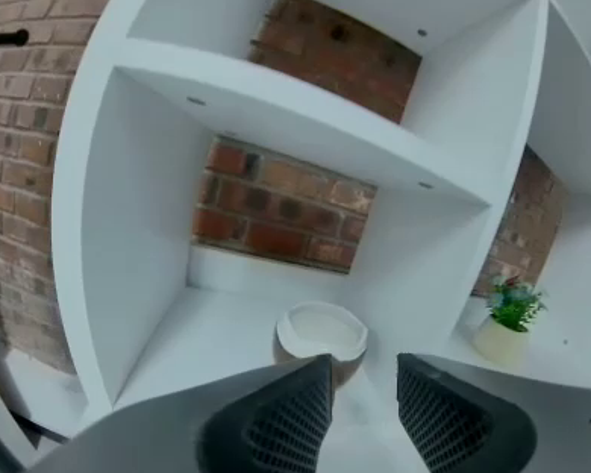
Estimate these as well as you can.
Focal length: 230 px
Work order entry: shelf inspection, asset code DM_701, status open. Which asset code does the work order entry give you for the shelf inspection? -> The asset code given is DM_701.
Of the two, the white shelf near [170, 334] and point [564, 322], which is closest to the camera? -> The white shelf near [170, 334]
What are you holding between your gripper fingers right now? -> I am not holding anything; the gap between my fingers looks empty.
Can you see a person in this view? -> No, nobody is visible.
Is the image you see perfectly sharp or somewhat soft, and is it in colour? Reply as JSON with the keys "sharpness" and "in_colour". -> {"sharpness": "somewhat soft", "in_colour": true}
